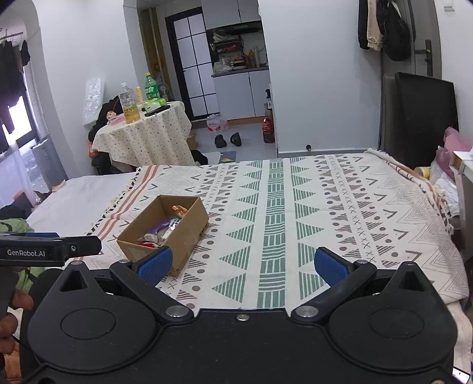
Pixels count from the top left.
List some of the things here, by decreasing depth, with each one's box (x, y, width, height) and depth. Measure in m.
- white plastic bag: [207, 114, 22, 18], 2.778 m
- black shoe: [215, 134, 12, 14], 2.342 m
- brown cardboard box: [187, 130, 11, 20], 2.313 m
- black shoe: [230, 132, 12, 15], 2.275 m
- white plastic bag: [83, 78, 21, 47], 1.519 m
- green plastic bottle: [145, 72, 15, 28], 1.153 m
- clear plastic bottle: [119, 83, 21, 40], 0.961 m
- snack package: [158, 218, 23, 26], 0.549 m
- snack package: [172, 205, 16, 13], 0.539 m
- snack package: [140, 219, 31, 25], 0.537 m
- brown cardboard box: [117, 195, 92, 82], 0.485 m

